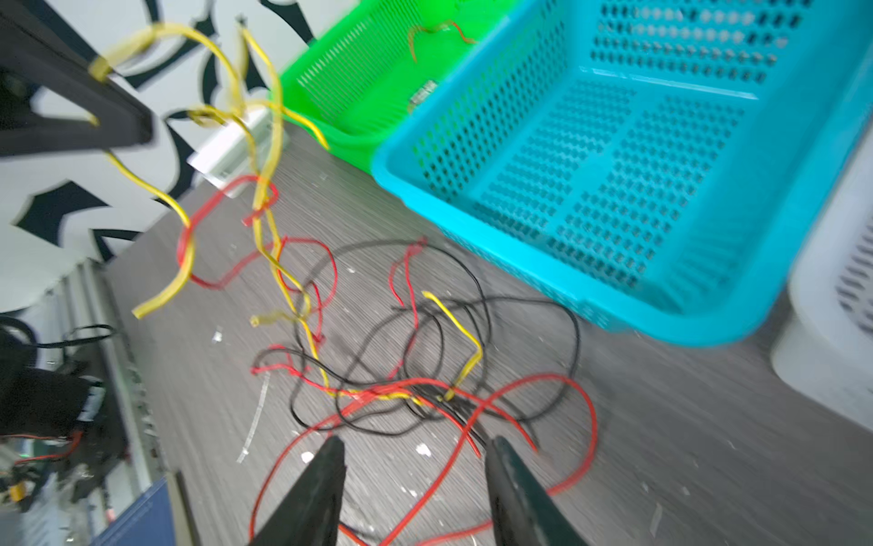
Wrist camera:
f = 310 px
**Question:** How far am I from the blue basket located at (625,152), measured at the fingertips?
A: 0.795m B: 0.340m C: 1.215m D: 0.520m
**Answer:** B

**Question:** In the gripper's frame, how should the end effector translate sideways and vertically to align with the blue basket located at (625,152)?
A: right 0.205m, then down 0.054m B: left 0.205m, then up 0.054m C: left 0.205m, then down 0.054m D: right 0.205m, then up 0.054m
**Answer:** D

